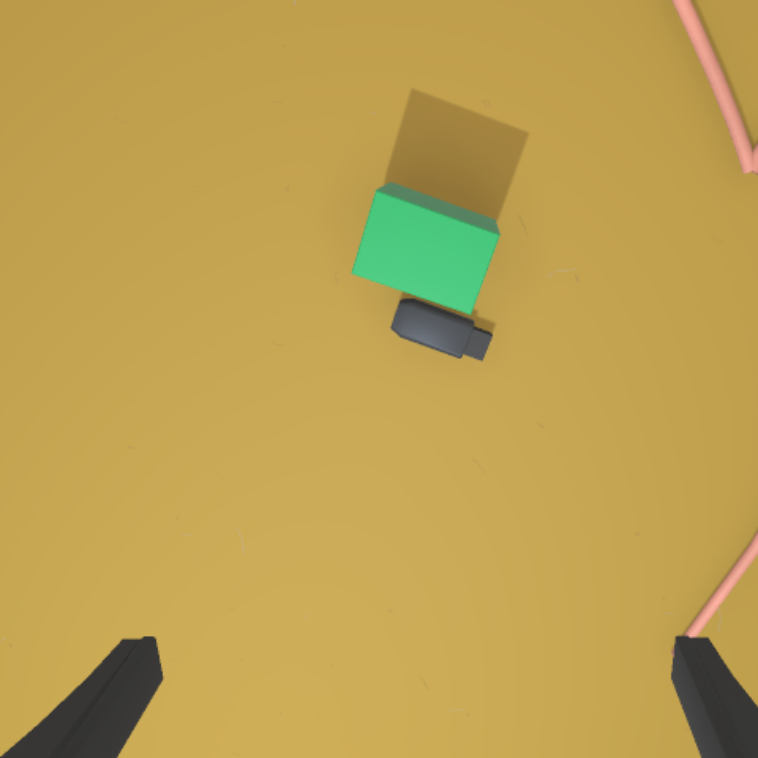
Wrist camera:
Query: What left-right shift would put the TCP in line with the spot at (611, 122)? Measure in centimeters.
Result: 7.4 cm to the right.
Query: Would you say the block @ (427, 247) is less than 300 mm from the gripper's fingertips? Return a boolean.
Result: True
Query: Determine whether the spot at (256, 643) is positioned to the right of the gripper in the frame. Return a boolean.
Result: False
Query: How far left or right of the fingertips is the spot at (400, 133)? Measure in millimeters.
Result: 24 mm to the left.
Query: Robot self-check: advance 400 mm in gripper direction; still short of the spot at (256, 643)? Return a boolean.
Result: False
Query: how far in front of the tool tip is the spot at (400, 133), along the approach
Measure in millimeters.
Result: Roughly 236 mm.
